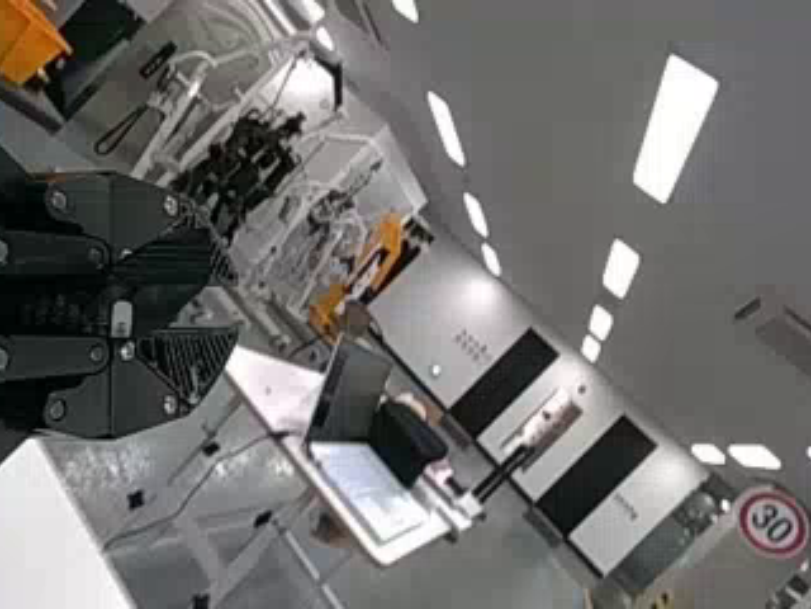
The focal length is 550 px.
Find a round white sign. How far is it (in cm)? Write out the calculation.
Pixel: (774, 526)
Opposite edges: (741, 523), (807, 523)
Span in the image = 807 - 741 = 66 px
True span ≈ 45.4 cm
Depth = focal length × true span / span in the image = 550 × 45.4 / 66 = 378.3 cm
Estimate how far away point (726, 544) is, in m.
6.779
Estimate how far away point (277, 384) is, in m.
1.283
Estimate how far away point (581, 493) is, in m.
8.816
